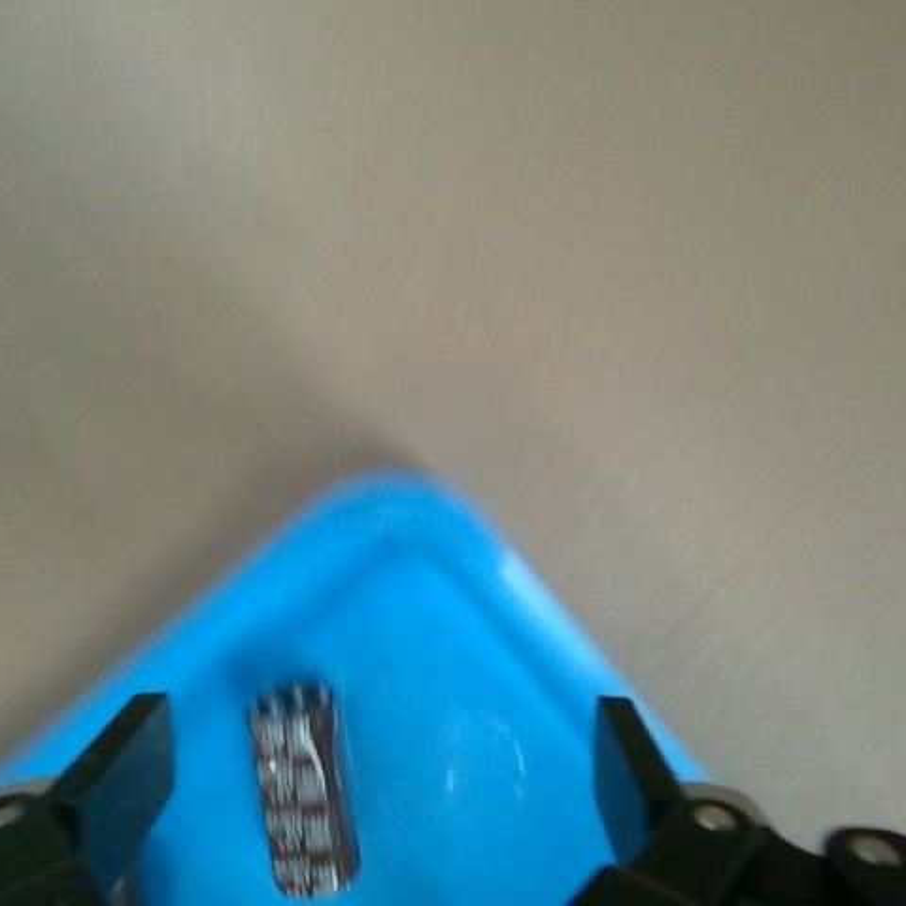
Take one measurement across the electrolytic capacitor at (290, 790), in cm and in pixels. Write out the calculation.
Real size ≈ 2.6 cm
Edges: (261, 795), (343, 783)
Apparent size = √((343 − 261)² + (795 − 783)²) = 83 px
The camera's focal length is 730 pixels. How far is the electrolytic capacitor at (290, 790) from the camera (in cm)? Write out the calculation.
Distance = focal length × real size / apparent size = 730 × 2.6 / 83 = 22.9 cm
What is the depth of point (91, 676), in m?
0.250
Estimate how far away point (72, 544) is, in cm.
24.7
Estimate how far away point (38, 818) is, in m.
0.107
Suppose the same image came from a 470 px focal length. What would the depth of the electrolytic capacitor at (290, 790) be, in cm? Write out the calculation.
Distance = focal length × real size / apparent size = 470 × 2.6 / 83 = 14.7 cm
